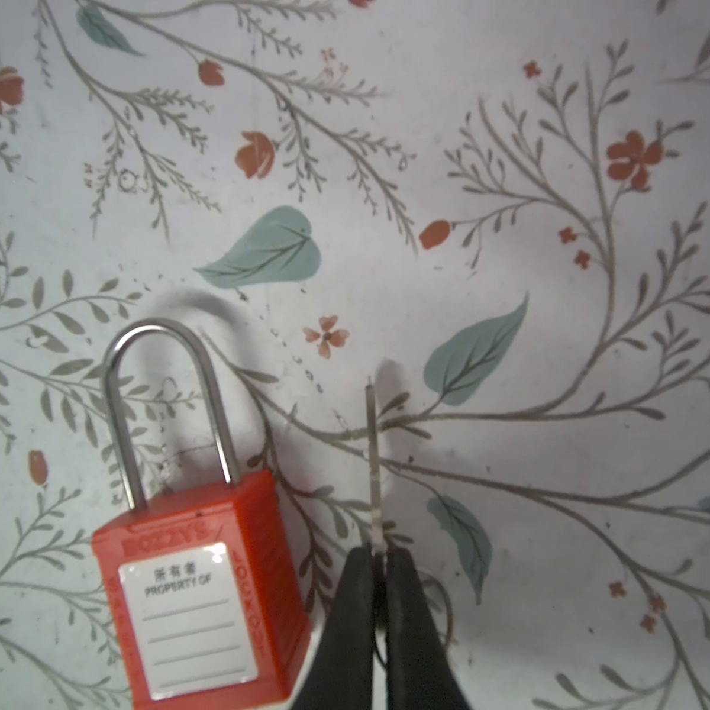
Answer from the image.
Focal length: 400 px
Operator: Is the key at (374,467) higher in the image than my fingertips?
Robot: Yes.
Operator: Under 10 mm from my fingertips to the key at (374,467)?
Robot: No.
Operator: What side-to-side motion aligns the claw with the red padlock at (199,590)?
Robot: 4.1 cm left, more or less.
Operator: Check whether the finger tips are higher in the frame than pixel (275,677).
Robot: Yes.
